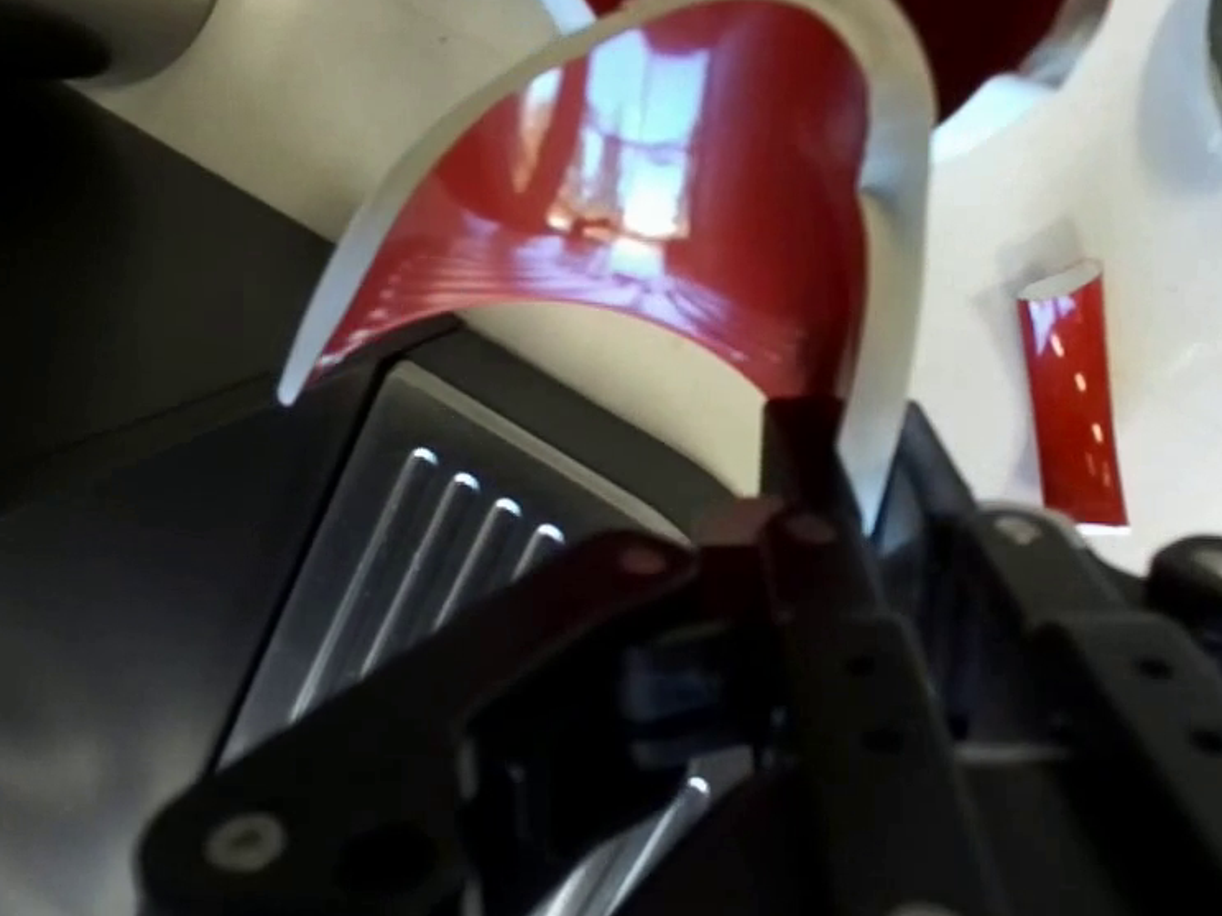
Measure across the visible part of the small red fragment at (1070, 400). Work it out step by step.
Physical span: about 1.6 cm
Edge pixels: (1031, 404), (1111, 396)
Apparent span = sqrt((1111 - 1031)^2 + (404 - 396)^2) = 80 px
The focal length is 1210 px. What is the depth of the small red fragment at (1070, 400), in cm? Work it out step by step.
Distance from the camera = focal length * physical span / apparent span = 1210 * 1.6 / 80 = 24.2 cm
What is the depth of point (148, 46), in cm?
30.1
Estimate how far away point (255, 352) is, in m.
0.23
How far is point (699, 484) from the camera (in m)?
0.28
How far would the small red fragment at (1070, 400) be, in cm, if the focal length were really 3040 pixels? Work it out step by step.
Distance from the camera = focal length * physical span / apparent span = 3040 * 1.6 / 80 = 60.8 cm
